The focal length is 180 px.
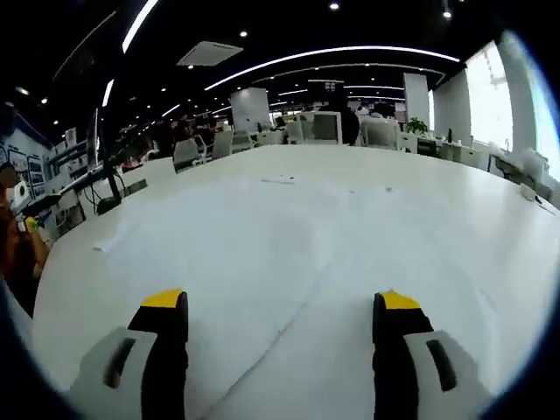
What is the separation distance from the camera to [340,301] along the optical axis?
11.7 centimetres

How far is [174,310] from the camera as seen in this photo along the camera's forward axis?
7.3 cm

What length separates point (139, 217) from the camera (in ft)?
0.97

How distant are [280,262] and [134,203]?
47.3 centimetres

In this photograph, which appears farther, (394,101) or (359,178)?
(394,101)

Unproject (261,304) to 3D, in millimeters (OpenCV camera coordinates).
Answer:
(-14, 67, 123)

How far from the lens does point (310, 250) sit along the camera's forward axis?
0.17 meters

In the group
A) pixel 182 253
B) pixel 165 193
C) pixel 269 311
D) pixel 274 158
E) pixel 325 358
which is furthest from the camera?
pixel 274 158

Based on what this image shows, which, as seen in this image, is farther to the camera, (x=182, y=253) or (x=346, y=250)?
(x=182, y=253)

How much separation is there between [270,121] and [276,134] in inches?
103.17

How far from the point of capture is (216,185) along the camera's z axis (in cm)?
40.7

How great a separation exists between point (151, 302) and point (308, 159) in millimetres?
536

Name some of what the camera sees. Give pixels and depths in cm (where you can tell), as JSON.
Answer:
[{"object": "loose white printing papers", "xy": [289, 254], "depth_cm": 17.1}, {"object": "long white table", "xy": [491, 235]}]

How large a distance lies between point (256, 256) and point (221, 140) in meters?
2.35

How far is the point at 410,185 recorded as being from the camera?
0.955 feet

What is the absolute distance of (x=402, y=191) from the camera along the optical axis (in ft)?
0.90

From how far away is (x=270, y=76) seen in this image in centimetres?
466.4

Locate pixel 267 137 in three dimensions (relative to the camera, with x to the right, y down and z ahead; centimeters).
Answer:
(-25.5, -145.8, 338.8)
